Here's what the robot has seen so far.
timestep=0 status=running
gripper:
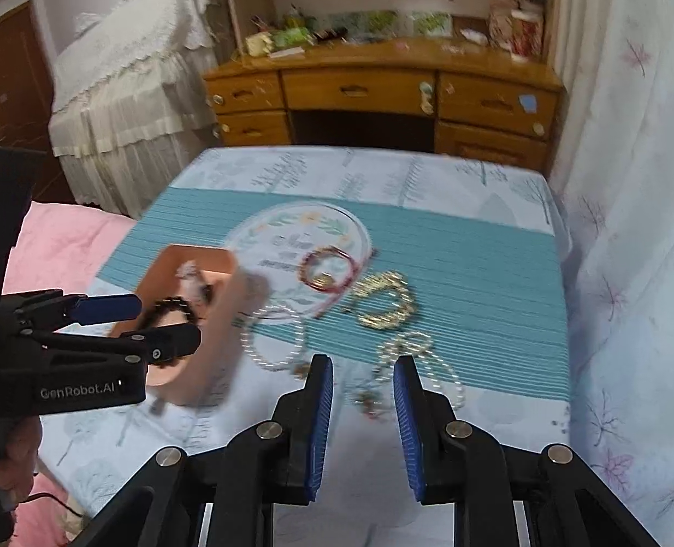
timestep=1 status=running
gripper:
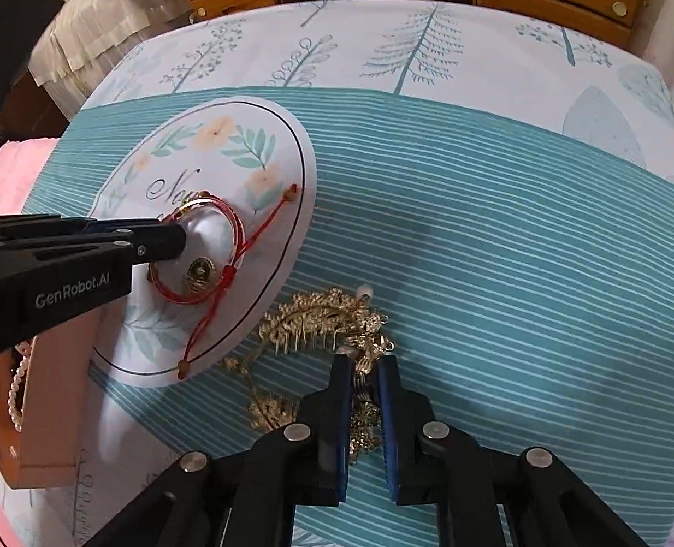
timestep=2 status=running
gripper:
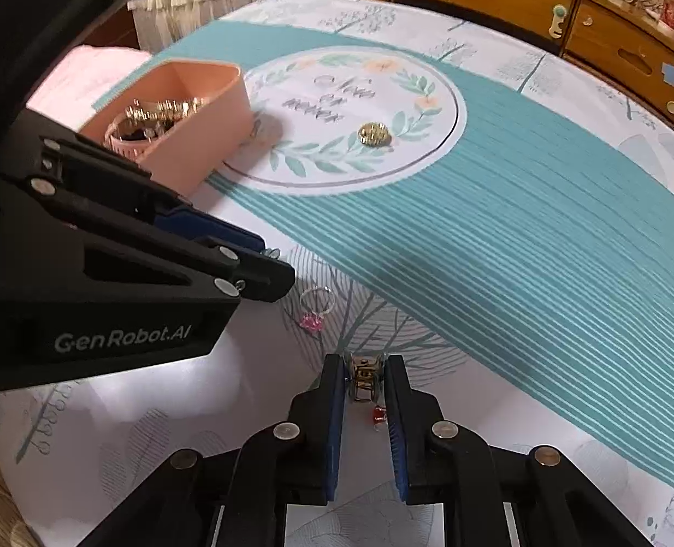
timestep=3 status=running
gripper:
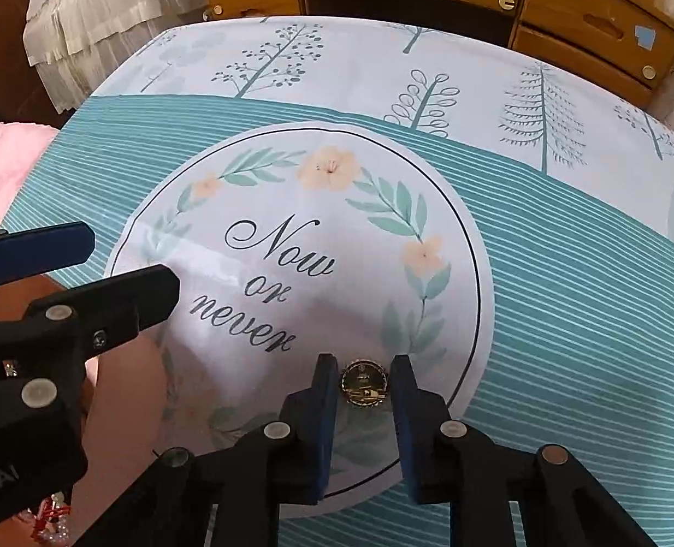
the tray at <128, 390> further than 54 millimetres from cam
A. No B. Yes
B

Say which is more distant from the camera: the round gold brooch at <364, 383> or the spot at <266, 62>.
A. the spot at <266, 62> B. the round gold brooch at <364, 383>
A

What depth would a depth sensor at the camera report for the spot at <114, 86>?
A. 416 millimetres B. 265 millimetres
B

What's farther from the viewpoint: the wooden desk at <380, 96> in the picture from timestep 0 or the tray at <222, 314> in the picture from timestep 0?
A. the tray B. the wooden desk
B

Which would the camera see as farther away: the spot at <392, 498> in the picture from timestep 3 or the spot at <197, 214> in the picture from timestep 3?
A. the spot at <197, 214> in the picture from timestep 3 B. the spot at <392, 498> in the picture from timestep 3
A

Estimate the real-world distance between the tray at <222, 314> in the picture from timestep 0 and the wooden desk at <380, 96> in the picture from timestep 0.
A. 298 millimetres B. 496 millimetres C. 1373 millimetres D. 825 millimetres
D

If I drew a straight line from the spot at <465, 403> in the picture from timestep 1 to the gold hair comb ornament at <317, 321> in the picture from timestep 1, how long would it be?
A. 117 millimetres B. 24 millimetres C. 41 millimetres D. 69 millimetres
D

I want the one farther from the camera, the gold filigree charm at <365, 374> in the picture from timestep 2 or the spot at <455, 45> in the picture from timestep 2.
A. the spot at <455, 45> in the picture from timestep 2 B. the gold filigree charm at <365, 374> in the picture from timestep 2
A

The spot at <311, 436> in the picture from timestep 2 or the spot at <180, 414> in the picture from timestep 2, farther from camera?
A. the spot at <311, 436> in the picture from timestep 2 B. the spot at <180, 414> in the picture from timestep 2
B

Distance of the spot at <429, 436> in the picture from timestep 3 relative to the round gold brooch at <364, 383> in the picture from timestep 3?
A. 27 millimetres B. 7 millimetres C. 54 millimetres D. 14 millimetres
C

